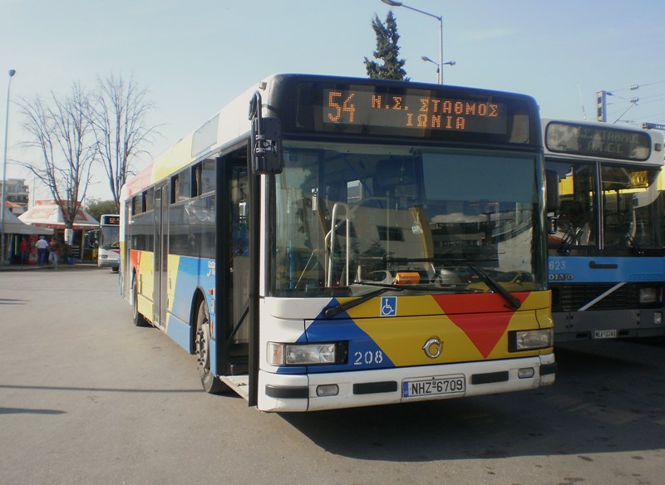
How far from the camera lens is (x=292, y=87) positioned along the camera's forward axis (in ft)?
16.9

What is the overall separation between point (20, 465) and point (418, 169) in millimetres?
3953

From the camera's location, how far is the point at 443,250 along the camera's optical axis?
5285mm

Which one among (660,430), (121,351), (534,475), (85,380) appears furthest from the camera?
(121,351)

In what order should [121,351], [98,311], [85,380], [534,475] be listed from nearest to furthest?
[534,475]
[85,380]
[121,351]
[98,311]

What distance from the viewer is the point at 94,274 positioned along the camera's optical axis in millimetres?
33656

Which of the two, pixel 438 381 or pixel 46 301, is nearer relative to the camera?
pixel 438 381

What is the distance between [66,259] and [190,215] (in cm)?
4101

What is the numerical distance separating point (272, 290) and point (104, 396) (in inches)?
139

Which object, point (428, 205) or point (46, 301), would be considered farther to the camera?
point (46, 301)

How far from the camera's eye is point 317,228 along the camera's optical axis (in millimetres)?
5031

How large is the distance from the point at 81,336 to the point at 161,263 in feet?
11.5

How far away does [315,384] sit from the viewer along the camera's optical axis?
4.90 meters

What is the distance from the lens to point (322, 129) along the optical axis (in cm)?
518

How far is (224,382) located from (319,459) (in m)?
1.78

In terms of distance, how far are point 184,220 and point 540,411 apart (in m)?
4.69

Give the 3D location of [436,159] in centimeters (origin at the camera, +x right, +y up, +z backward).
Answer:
(89, 70, -550)

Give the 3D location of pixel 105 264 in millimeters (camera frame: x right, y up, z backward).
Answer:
(-13497, -1308, -38406)

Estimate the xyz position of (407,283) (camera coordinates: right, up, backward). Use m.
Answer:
(0.60, -0.33, -5.15)

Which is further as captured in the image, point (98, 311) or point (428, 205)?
point (98, 311)

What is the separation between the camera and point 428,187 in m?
5.38

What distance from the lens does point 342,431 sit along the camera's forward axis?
5918 mm

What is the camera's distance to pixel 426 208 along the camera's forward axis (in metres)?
5.32
